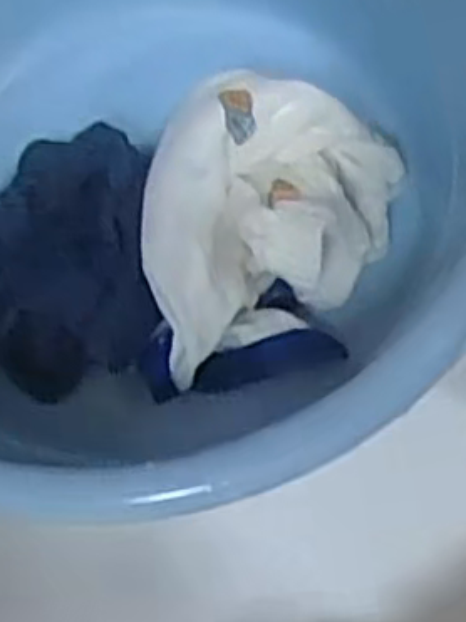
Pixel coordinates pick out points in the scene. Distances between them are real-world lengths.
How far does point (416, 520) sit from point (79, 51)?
1.040ft

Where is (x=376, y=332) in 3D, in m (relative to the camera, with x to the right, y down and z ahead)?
(0.069, 0.011, 0.493)

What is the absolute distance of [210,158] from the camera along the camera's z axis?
47.7cm

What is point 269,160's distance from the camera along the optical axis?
0.479 metres

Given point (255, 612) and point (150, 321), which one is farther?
point (255, 612)

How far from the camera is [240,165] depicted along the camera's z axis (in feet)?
1.571

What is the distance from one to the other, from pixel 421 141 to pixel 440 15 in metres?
0.086

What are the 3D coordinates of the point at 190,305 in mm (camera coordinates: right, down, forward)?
(-18, -2, 461)

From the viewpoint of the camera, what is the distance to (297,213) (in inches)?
17.70

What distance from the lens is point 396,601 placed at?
0.538 meters

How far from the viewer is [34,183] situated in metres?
0.494

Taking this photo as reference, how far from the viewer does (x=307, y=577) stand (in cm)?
54.1

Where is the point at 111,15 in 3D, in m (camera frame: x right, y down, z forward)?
(-0.065, -0.159, 0.571)

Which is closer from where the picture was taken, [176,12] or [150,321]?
[150,321]

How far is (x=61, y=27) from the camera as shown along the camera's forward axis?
57.7 centimetres

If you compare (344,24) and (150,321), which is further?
(344,24)

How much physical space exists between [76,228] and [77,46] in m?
0.147

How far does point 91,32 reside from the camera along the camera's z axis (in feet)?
1.904

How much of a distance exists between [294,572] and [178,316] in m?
0.167

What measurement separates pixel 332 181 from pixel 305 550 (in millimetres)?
195

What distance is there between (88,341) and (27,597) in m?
0.134
